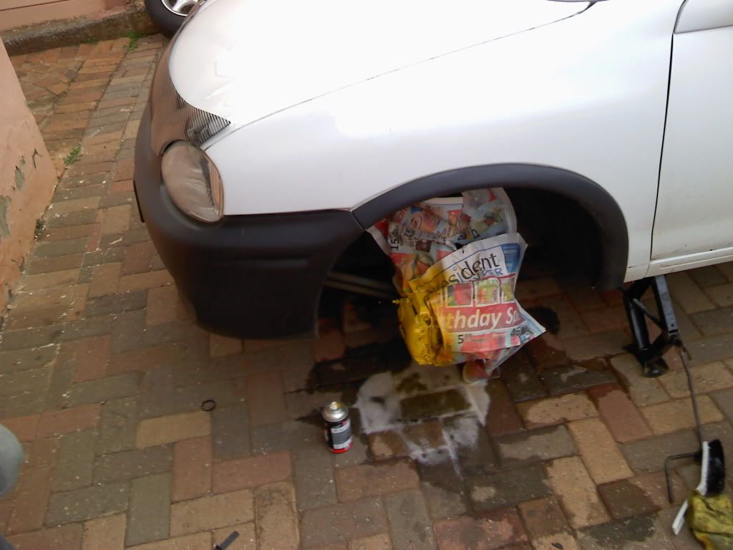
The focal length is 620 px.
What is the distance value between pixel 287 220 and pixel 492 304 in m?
0.81

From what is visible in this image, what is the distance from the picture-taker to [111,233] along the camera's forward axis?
3.34 meters

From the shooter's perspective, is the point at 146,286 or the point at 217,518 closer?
the point at 217,518

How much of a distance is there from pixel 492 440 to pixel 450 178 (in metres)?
1.00

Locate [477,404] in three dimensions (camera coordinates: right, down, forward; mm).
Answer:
(420, 491, 2350)

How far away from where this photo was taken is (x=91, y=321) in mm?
2828

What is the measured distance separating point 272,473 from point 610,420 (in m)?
1.25

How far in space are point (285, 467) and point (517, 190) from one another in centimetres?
130

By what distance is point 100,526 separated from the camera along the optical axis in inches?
81.4

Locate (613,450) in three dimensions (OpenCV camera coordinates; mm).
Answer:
(871, 617, 2180)

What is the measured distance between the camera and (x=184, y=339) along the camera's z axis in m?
2.71

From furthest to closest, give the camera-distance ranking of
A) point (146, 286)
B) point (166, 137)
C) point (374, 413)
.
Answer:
point (146, 286)
point (374, 413)
point (166, 137)

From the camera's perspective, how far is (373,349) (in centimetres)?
259

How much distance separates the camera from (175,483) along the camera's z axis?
2.17 m

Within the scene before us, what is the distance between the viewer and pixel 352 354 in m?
2.58

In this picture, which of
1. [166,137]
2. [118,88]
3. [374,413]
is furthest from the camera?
[118,88]

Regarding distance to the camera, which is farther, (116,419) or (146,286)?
(146,286)

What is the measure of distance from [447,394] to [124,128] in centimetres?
312

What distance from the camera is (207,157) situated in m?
1.79

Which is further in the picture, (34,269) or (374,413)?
(34,269)

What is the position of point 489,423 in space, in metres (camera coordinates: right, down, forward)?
(0.45, 0.55, 2.28)

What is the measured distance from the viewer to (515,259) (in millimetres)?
2193

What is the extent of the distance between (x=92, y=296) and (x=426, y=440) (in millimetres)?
1768
